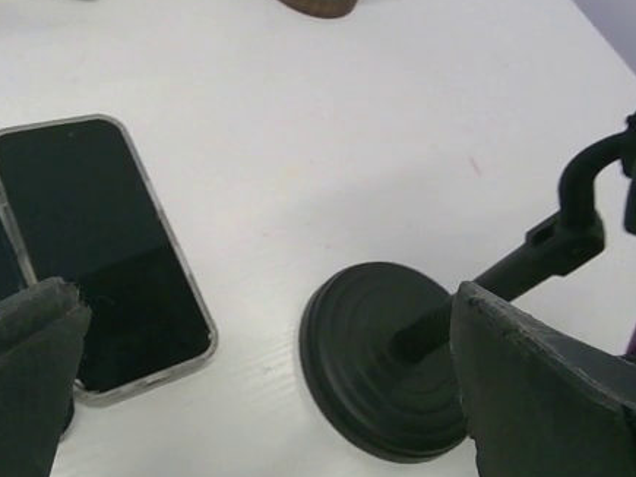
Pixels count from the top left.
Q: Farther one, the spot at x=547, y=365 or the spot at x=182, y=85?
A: the spot at x=182, y=85
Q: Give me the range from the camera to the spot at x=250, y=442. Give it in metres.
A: about 0.307 m
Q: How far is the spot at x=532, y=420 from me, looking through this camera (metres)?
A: about 0.100 m
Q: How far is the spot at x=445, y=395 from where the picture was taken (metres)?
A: about 0.354 m
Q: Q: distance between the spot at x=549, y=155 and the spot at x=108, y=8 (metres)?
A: about 0.360 m
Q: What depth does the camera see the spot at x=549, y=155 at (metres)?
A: about 0.531 m
